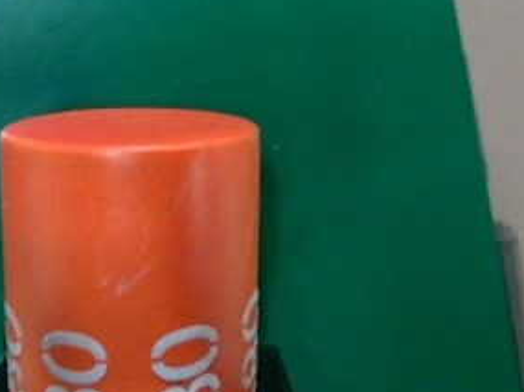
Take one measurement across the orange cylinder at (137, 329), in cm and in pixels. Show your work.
Real size ≈ 4.3 cm
Opposite edges: (6, 329), (258, 329)
Apparent size = 258 - 6 = 252 px
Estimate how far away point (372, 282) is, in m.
0.171
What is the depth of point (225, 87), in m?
0.162
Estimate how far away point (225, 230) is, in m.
0.114
